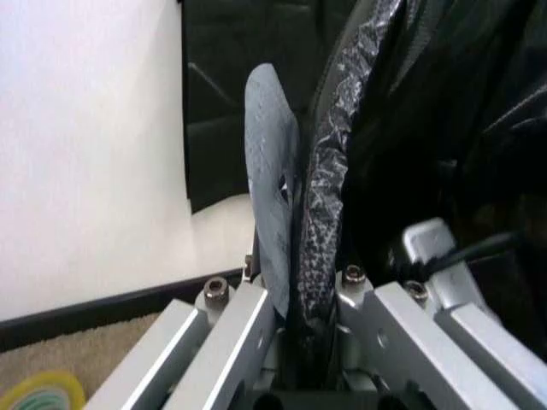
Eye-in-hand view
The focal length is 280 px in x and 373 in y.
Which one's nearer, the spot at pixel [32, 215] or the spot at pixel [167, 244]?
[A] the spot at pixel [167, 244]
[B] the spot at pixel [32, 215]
B
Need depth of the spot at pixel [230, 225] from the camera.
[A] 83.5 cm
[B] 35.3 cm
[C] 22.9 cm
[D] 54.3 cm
D
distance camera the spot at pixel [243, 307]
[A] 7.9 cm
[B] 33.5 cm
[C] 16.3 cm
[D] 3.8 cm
A
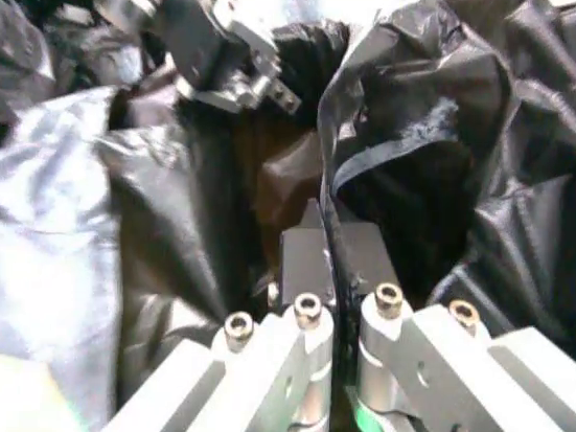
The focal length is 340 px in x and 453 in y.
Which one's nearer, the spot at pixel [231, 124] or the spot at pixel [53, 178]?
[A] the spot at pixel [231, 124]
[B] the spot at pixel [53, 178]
B
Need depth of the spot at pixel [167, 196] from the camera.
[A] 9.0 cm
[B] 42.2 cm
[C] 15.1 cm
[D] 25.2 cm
C
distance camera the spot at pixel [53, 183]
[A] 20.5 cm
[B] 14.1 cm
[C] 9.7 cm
B
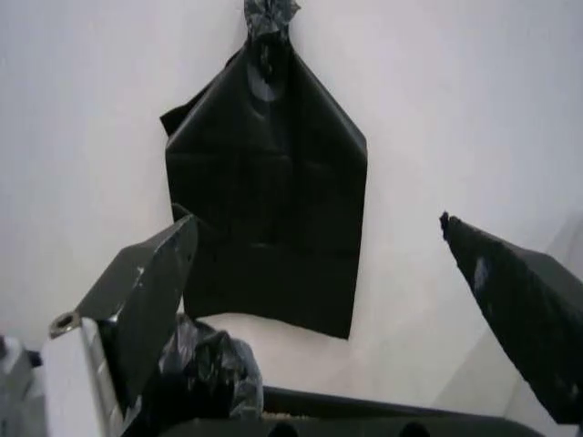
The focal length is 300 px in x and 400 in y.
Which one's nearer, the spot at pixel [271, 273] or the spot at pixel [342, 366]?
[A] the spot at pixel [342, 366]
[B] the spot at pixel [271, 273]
B
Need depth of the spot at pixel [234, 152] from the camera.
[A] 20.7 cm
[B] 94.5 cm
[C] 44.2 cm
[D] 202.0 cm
C
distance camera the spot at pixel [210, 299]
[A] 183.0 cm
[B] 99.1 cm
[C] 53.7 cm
C
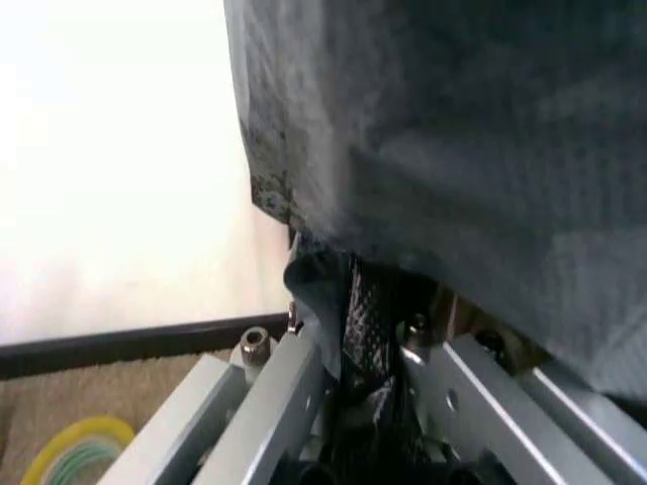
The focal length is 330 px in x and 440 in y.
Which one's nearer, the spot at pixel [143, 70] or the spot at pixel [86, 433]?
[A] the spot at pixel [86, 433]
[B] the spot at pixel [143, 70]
B
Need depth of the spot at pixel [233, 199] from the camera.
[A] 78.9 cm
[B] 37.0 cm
B
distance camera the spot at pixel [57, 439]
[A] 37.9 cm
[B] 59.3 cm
A
